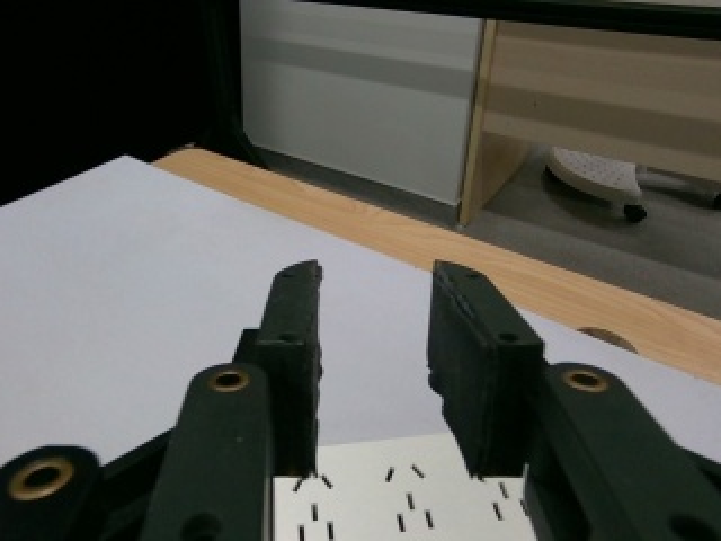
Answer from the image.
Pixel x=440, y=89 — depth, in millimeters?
Roughly 1425 millimeters.
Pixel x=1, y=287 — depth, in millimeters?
Roughly 382 millimeters.
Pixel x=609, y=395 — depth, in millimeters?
Roughly 67 millimeters.
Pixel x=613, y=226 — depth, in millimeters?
Roughly 1634 millimeters.
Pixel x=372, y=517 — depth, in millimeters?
Roughly 218 millimeters.
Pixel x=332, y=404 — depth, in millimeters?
Roughly 297 millimeters.
